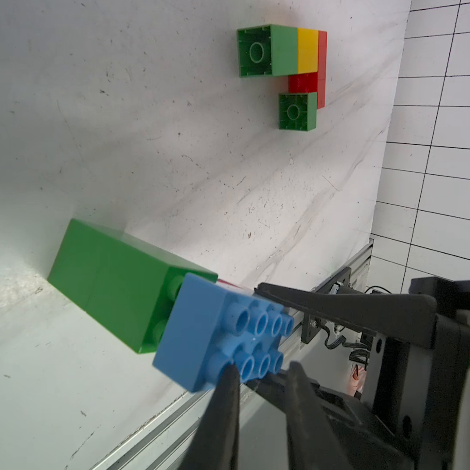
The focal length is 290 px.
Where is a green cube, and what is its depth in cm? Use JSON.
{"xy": [296, 105], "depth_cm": 27.8}
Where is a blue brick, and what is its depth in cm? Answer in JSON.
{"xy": [226, 326], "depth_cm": 10.1}
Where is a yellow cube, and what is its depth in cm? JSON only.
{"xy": [308, 36], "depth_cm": 24.8}
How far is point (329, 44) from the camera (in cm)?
35.5
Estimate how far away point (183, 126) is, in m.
0.197
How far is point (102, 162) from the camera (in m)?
0.157
